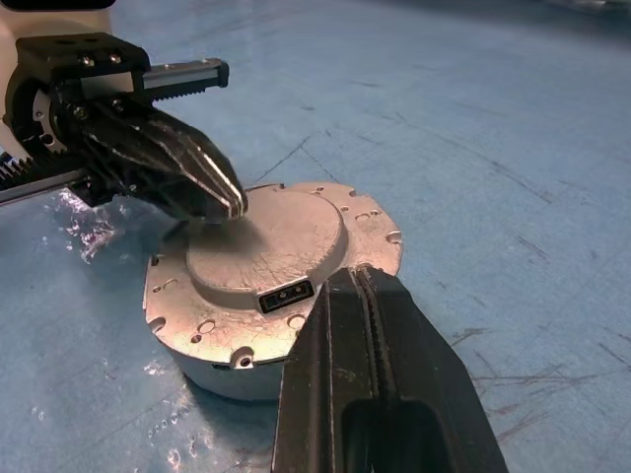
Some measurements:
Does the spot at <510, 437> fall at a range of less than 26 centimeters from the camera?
Yes.

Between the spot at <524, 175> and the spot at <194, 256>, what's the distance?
19.9 centimeters.

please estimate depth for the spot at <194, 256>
13.9 centimeters.

